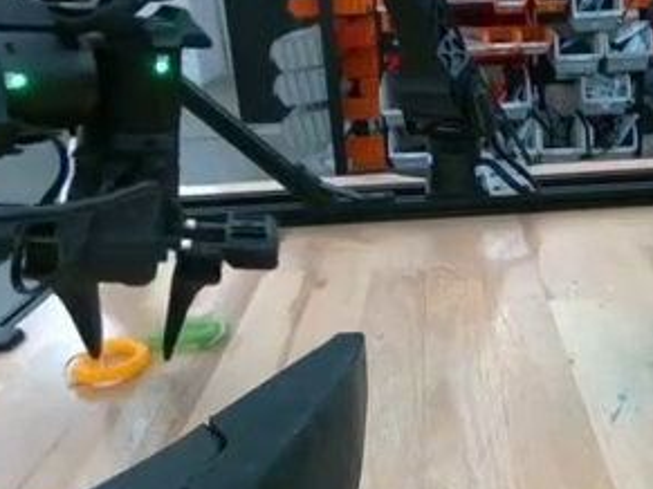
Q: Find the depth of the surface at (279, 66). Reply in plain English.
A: The depth of the surface at (279, 66) is 116.5 inches.
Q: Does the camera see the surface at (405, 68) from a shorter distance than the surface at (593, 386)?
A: No
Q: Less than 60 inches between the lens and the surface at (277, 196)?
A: Yes
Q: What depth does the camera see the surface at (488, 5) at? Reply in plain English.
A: By my estimate, the surface at (488, 5) is 88.6 inches from the camera.
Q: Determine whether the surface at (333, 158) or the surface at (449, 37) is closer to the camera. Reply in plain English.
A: Of the surface at (449, 37) and the surface at (333, 158), the one nearer the lens is the surface at (449, 37).
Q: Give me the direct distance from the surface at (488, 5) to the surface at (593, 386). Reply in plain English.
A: The actual distance between the surface at (488, 5) and the surface at (593, 386) is close to 80.7 inches.
